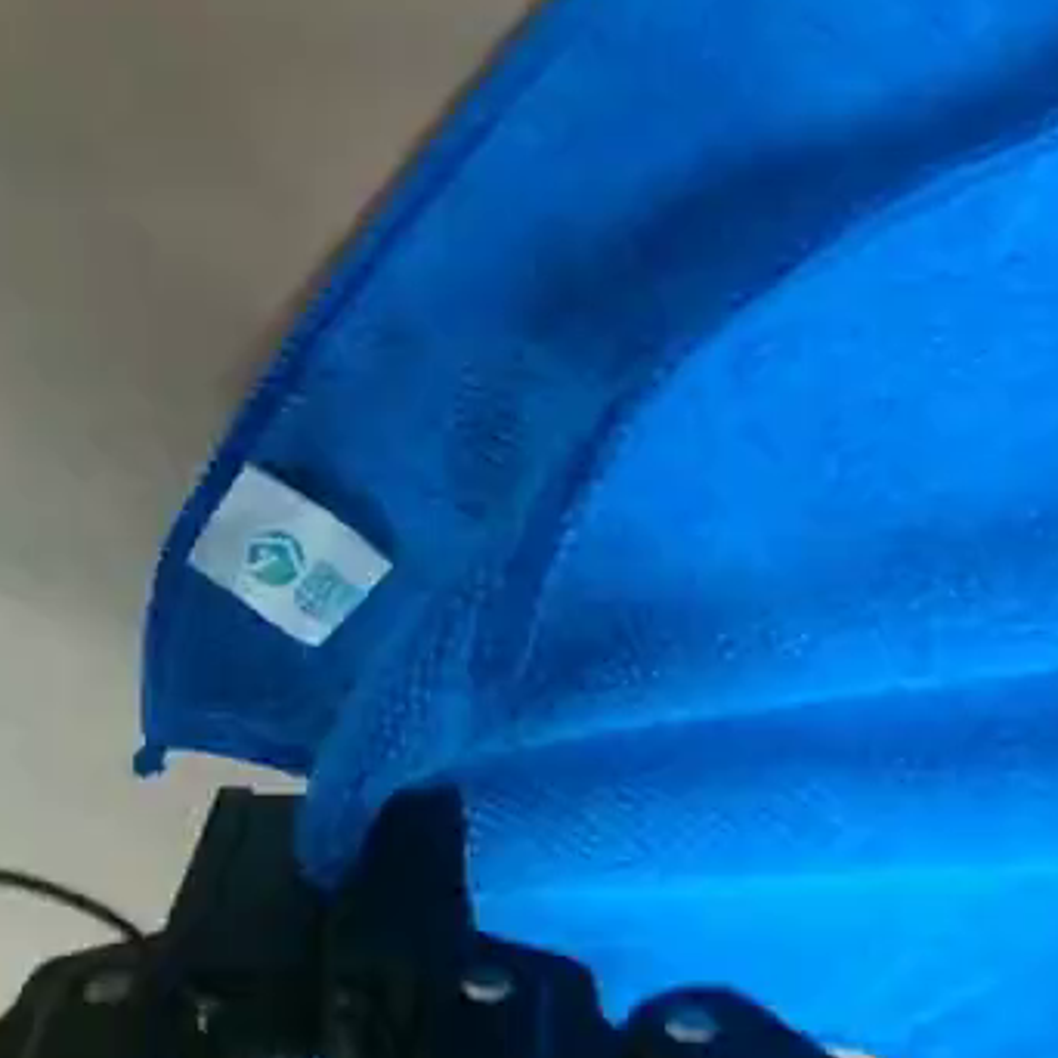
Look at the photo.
Find the real distance, not the image one, between the small white tag at <270, 546> and the blue towel at <842, 397>.
a) 165 mm b) 284 mm c) 487 mm d) 96 mm
d
I'm curious how wide the small white tag at <270, 546> is.
a) 30 mm b) 16 mm c) 8 mm d) 4 mm
a
